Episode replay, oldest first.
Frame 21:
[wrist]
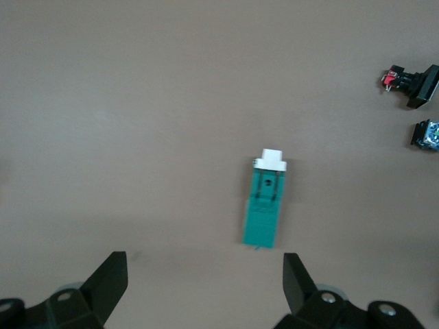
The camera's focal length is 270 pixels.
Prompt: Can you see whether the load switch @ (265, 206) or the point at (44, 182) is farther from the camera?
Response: the point at (44, 182)

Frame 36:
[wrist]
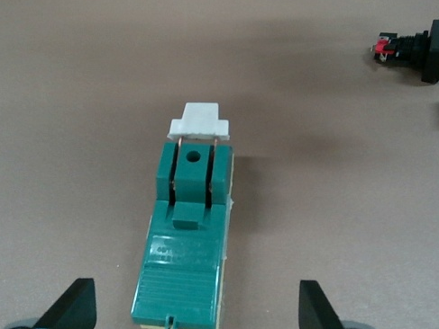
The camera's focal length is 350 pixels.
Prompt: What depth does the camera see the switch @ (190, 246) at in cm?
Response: around 19.3 centimetres

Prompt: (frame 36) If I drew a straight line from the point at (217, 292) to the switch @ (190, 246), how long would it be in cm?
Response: around 2.9 centimetres

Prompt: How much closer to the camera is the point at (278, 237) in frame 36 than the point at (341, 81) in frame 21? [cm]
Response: 16.0 centimetres

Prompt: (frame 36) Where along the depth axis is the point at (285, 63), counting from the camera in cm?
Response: around 33.3 centimetres

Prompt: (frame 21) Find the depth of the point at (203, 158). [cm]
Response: around 40.1 centimetres

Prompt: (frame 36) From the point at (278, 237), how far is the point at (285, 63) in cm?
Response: around 18.1 centimetres

